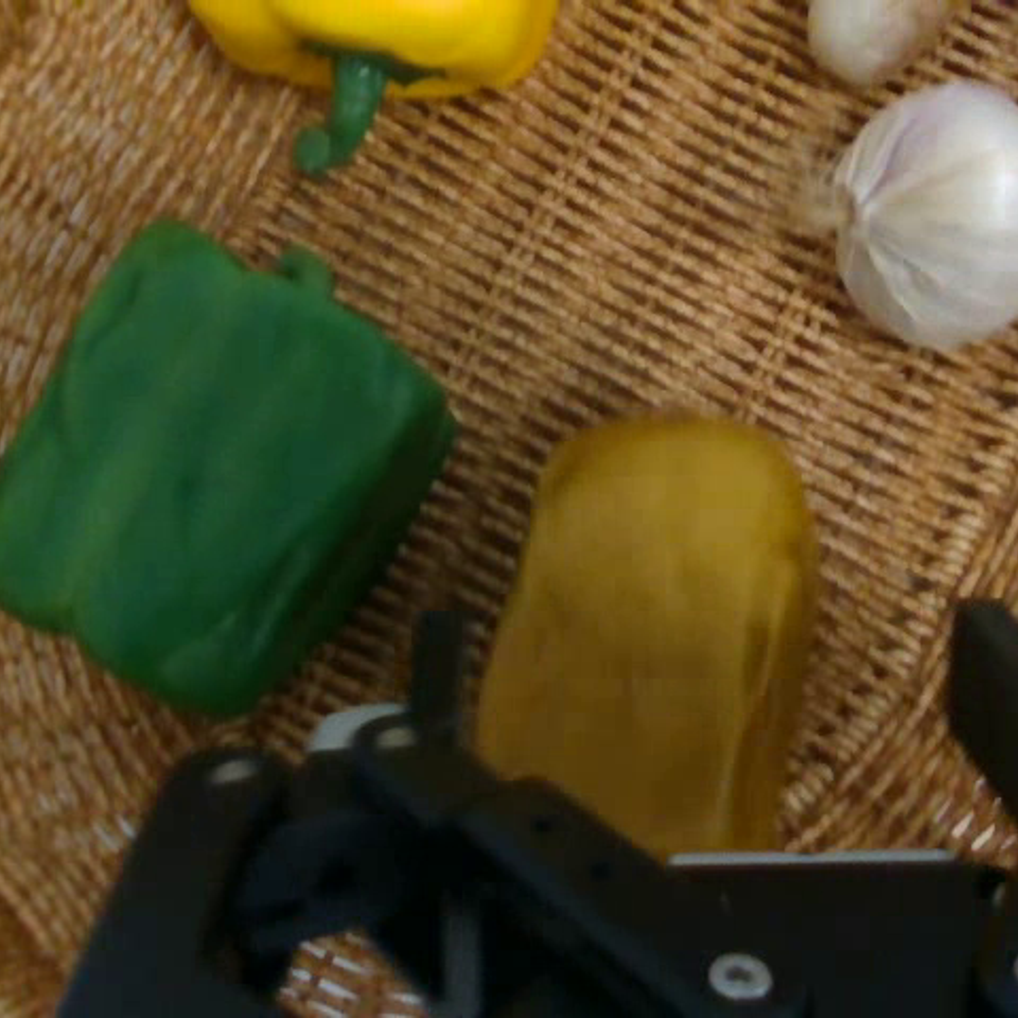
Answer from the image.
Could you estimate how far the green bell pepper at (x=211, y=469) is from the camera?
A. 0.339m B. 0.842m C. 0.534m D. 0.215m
D
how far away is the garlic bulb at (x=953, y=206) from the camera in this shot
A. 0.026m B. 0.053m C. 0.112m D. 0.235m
D
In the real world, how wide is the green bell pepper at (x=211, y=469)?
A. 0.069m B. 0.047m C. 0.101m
A
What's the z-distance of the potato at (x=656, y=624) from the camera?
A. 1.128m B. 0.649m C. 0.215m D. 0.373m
C
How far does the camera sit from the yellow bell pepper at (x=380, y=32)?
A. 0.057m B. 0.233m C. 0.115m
B
